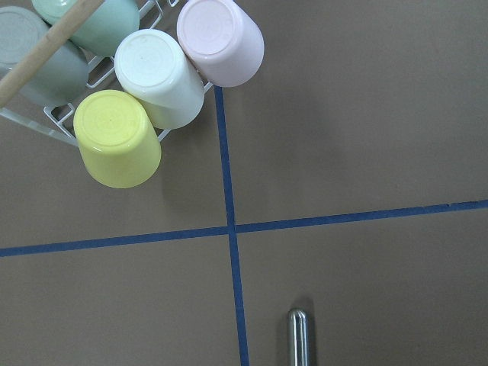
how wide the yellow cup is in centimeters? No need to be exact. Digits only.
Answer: 6
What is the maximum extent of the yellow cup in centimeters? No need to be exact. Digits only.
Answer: 9
